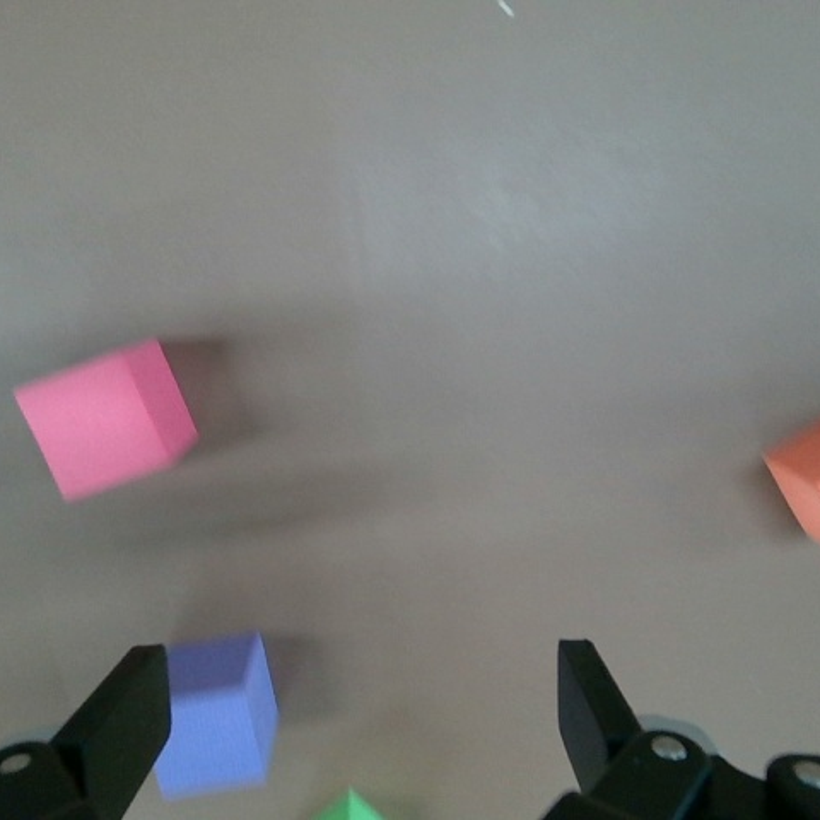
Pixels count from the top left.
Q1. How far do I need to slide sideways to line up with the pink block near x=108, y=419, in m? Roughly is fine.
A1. 0.14 meters to the left

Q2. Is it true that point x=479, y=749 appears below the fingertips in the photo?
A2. yes

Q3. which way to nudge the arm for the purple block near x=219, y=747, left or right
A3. left

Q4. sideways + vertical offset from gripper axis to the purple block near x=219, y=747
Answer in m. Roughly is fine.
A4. 0.09 meters to the left, then 0.15 meters down

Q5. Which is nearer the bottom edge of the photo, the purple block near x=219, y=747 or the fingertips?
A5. the purple block near x=219, y=747

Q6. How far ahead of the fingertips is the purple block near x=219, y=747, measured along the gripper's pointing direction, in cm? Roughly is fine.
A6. 19 centimeters

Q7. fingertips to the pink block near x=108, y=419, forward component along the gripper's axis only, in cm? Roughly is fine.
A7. 17 centimeters

